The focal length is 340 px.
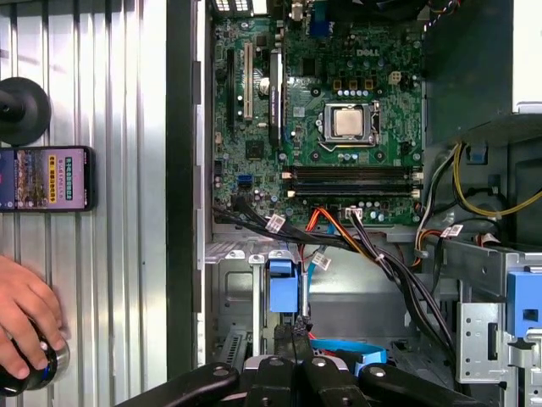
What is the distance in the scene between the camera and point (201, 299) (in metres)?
0.246

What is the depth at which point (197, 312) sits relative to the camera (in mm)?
245

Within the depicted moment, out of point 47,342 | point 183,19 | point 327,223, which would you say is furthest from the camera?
point 47,342

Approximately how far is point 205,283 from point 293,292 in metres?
0.067

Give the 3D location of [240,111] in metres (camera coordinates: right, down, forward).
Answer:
(-0.035, -0.110, 0.386)

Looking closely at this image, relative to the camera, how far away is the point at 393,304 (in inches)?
16.21

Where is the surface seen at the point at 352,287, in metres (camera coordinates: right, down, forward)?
(0.100, 0.098, 0.412)

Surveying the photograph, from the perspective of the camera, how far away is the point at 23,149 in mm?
405

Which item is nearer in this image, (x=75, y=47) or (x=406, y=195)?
(x=406, y=195)

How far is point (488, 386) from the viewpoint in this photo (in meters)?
0.262

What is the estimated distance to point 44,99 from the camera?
41.3 centimetres

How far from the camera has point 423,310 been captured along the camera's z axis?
294 mm

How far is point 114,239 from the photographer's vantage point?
41.7cm

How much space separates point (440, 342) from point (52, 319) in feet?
1.394

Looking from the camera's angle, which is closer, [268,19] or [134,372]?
[268,19]

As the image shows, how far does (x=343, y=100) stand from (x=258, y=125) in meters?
0.103

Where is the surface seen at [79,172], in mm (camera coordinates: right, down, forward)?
(-232, -42, 401)

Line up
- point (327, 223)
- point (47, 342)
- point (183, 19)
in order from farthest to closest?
point (47, 342) > point (327, 223) > point (183, 19)

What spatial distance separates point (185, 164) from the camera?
0.238 meters

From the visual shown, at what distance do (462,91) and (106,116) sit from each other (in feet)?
1.319

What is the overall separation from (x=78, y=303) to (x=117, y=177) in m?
0.168

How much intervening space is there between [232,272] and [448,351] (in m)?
0.240

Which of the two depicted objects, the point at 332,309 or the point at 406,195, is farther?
the point at 332,309
